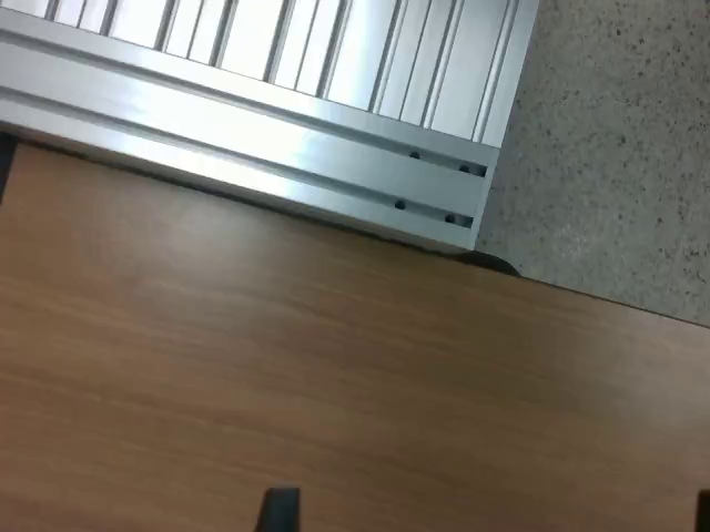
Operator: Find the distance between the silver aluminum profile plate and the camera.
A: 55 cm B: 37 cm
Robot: B
